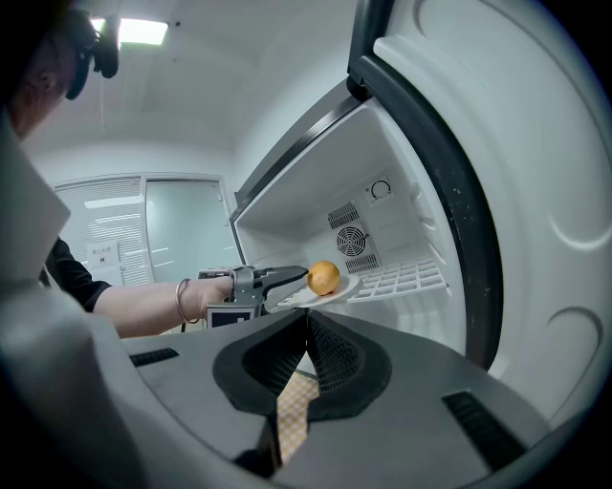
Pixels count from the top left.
Tell me if the surface at [192, 133] is nearer to the camera than 300 centimeters.
A: No
B: Yes
=> B
Looking at this photo, what's the depth of the surface at [276, 153]?
A: 267.6 centimeters
B: 136.8 centimeters
=> B
Where along the depth axis is the surface at [402, 244], counting from the camera?
A: 15.3 centimeters
B: 31.0 centimeters
=> B
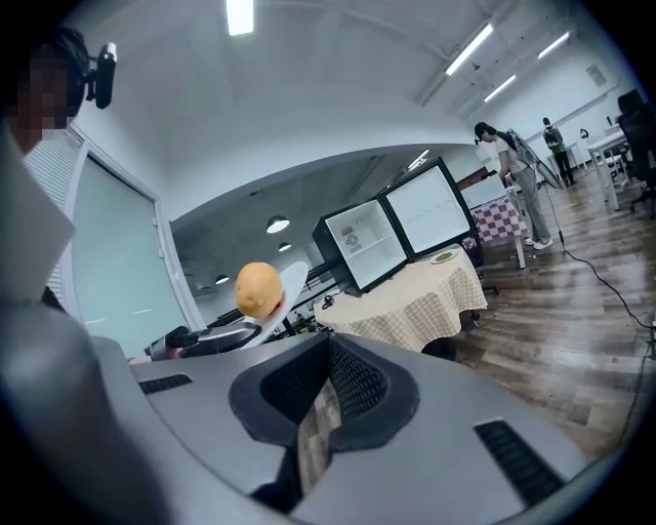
Tell me if the surface at [258, 209] is nearer to the camera than 800 centimeters.
A: No
B: Yes
=> B
Looking at this photo, what's the depth of the surface at [374, 146]?
A: 196.8 centimeters
B: 43.3 centimeters
C: 118.8 centimeters
D: 71.7 centimeters
=> A
Where along the depth axis is the surface at [393, 138], counting from the camera?
A: 440.2 centimeters
B: 209.4 centimeters
=> B
